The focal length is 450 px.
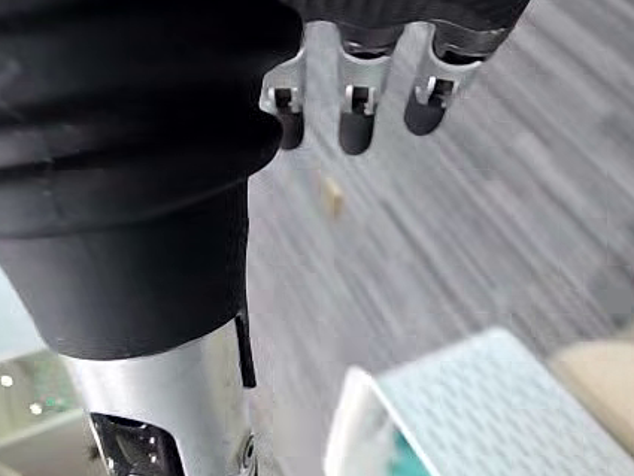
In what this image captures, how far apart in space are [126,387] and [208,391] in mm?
15

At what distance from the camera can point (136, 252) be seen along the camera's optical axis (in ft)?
0.212

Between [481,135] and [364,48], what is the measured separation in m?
0.809

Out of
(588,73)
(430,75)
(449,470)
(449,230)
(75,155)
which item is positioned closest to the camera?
(75,155)

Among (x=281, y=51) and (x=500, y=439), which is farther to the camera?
(x=500, y=439)

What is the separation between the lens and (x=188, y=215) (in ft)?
0.215

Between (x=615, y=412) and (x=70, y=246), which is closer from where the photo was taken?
(x=70, y=246)

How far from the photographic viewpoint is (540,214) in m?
0.805

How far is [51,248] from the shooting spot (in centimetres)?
6.2

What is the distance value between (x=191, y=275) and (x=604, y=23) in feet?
2.646

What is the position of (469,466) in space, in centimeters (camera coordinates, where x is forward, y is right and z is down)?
(27.0, 9.2, 13.8)

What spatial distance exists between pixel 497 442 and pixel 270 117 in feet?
0.930

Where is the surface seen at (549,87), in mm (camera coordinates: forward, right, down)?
(755, 376, -244)

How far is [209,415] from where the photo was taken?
86mm

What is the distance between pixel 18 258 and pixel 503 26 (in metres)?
0.104

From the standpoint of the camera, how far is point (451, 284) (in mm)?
1041

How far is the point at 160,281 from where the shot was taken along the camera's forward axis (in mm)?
69

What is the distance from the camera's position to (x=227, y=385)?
0.087 meters

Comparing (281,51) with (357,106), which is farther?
(357,106)

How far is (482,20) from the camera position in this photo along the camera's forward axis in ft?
0.308

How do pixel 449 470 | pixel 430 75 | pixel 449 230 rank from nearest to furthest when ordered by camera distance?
pixel 430 75
pixel 449 470
pixel 449 230

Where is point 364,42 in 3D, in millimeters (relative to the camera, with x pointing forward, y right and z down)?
(131, 13, -55)
